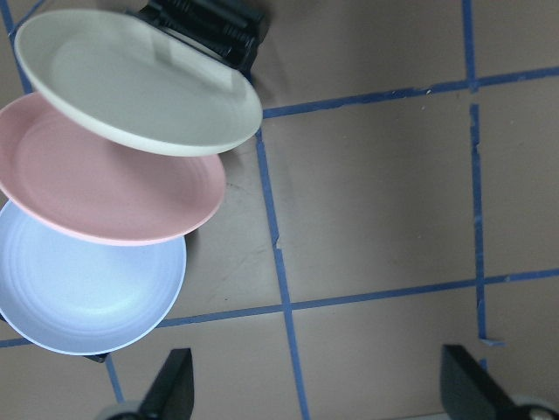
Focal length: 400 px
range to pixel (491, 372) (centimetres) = 53.5
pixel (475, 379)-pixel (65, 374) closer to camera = pixel (475, 379)
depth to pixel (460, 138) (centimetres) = 45.6
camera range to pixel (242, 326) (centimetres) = 51.7
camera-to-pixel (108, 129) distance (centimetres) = 28.0
